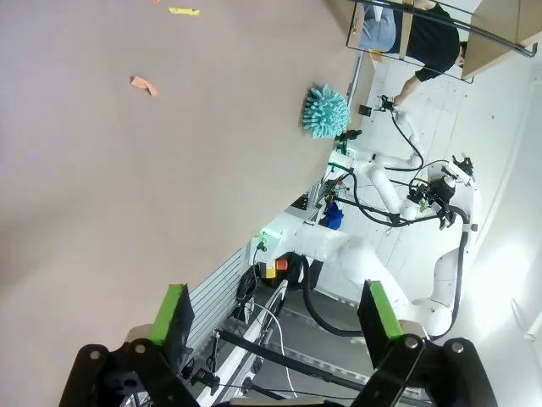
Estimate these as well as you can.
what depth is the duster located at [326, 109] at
22.9 inches

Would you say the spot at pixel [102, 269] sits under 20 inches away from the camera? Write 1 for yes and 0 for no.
1

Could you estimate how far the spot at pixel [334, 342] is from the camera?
101.0 inches

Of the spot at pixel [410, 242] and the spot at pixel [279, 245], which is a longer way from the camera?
The spot at pixel [410, 242]

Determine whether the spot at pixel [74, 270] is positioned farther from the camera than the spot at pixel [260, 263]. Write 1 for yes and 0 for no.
0

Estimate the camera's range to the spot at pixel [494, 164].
92.2 inches

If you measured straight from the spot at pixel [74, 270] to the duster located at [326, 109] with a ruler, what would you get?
20.7 inches

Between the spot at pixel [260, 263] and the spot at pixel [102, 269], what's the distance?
36.4 inches

